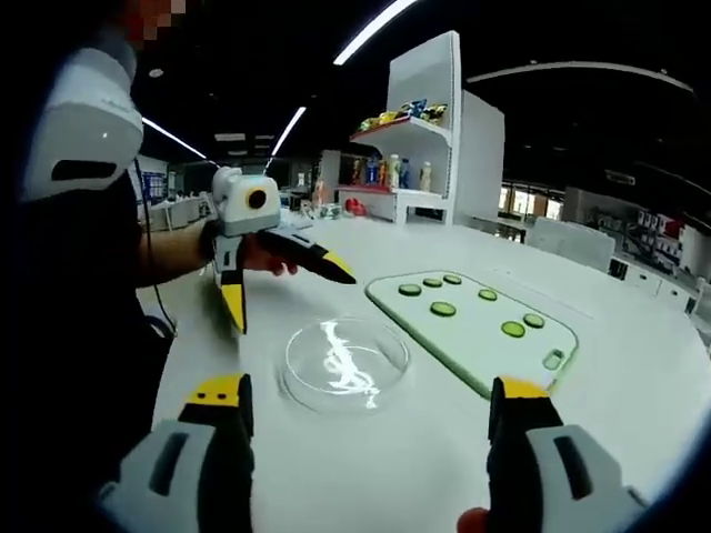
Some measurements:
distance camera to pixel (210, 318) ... 0.234 metres
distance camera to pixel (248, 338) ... 0.214 metres
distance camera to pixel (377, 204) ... 1.206 metres
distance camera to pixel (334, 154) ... 6.341 metres
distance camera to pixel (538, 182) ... 4.433 metres
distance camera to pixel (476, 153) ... 2.942 metres
